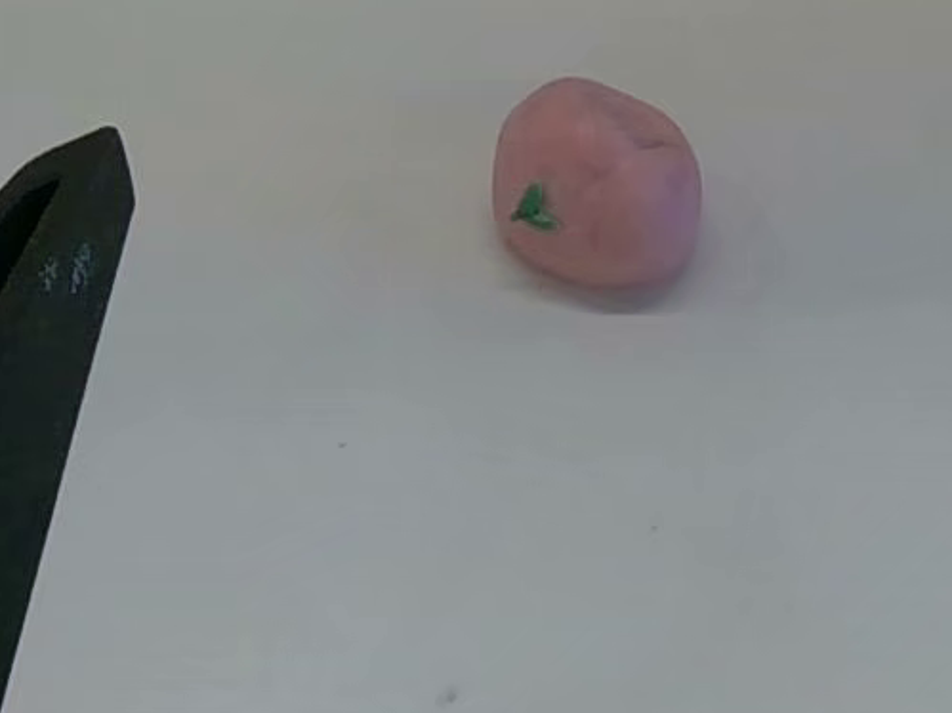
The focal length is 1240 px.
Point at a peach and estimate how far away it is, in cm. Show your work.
Location: (598, 187)
Endpoints: (493, 165), (700, 211)
Size in pixels = √((700 − 493)² + (211 − 165)²) = 212 px
Actual size ≈ 5.6 cm
Depth = focal length × actual size / size in pixels = 1240 × 5.6 / 212 = 32.8 cm
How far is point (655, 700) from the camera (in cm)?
25.2
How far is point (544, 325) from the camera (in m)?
0.33
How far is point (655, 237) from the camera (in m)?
0.32
